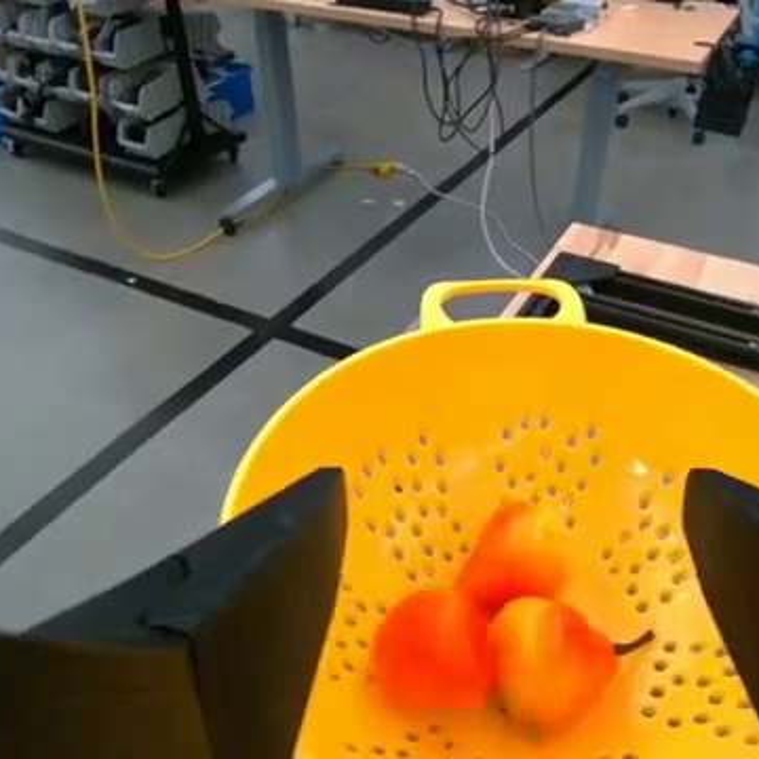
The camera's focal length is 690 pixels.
Operator: To bring the yellow colander horizontally closer to the orange-red fruit at (433,650), is moving it leftward in the image the wrong way?
Robot: no
Operator: Pulling a string tight with the yellow colander as the anchor and the orange-red fruit at (433,650) as the far end, which way does it stretch in the image, left or right?
Robot: left
